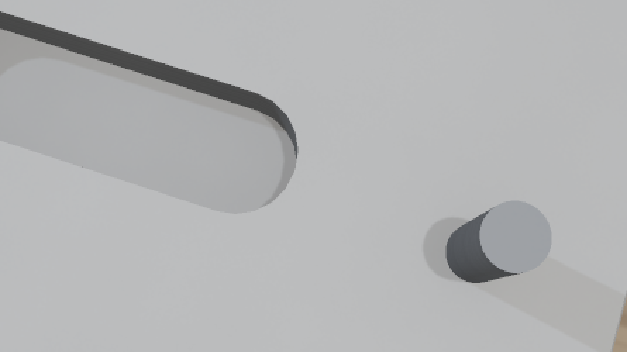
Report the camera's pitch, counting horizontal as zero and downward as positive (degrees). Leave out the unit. 82
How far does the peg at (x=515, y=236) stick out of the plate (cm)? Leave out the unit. 4.5
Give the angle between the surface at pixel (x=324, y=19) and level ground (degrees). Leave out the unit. 0
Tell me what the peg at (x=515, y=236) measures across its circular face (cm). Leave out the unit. 1.4
